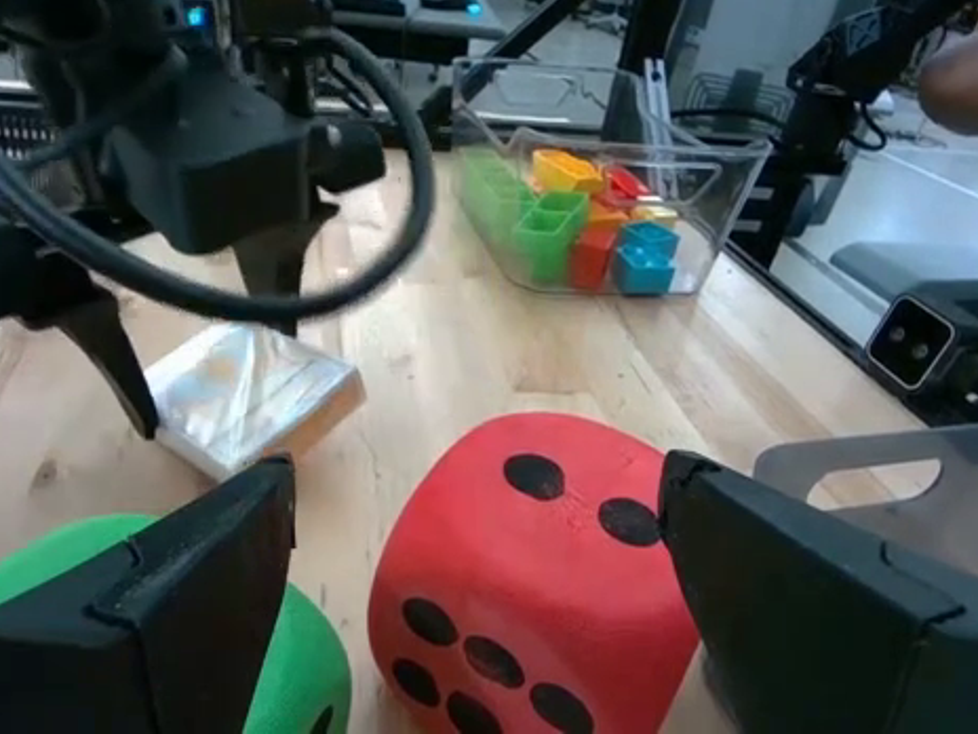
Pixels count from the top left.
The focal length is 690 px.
<question>Say someone nudges the green die near (300, 667) straight toward the middle of the picture. Would it slide left or right?</question>
<answer>Right</answer>
<question>If the picture were rotated 270 degrees clockwise, would the green die near (300, 667) appear above or below the red die near (542, 576)?</question>
<answer>Below</answer>
